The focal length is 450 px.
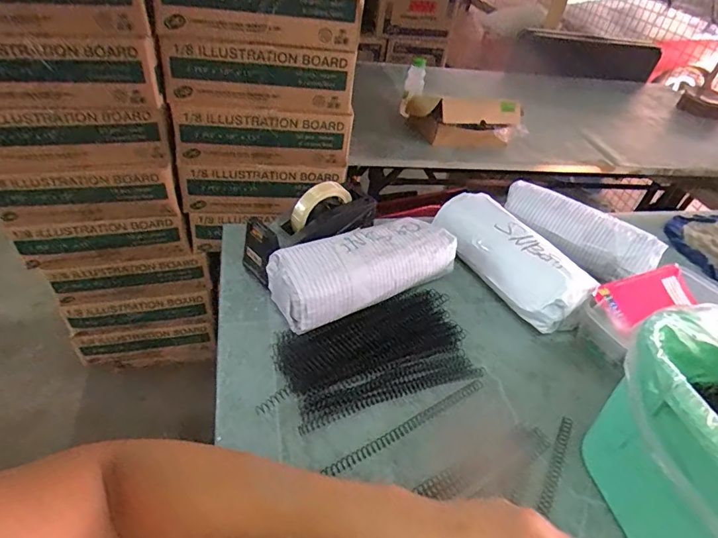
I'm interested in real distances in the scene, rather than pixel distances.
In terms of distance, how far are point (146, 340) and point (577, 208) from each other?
1376 millimetres

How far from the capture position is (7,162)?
116.4 cm

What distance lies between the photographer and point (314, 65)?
3.500 feet

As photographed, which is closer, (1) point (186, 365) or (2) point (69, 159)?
(2) point (69, 159)

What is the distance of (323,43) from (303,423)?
2.883 ft

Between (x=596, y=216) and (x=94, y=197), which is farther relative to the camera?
(x=94, y=197)

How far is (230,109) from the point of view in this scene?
3.633 feet

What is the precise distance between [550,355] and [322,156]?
775 mm

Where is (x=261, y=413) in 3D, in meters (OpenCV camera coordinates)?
(-0.110, 0.162, 0.508)

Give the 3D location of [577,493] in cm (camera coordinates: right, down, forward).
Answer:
(22.9, 23.5, 47.5)

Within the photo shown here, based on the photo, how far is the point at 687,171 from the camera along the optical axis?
161.7 cm

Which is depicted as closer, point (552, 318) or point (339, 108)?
point (552, 318)

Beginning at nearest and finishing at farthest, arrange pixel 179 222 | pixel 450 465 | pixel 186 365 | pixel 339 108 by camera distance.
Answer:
pixel 450 465, pixel 339 108, pixel 179 222, pixel 186 365

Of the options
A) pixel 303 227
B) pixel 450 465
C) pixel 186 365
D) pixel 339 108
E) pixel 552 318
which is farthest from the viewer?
pixel 186 365

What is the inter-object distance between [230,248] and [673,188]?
2513 mm

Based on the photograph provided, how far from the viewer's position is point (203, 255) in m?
1.318

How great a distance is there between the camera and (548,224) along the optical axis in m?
0.783

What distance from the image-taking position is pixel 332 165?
1206 millimetres

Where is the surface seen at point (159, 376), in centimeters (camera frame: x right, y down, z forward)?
(-74.3, 39.8, 168.5)

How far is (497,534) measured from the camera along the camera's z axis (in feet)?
0.772

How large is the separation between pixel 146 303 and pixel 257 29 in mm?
848

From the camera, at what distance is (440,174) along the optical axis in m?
1.617

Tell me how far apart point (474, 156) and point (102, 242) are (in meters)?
1.165
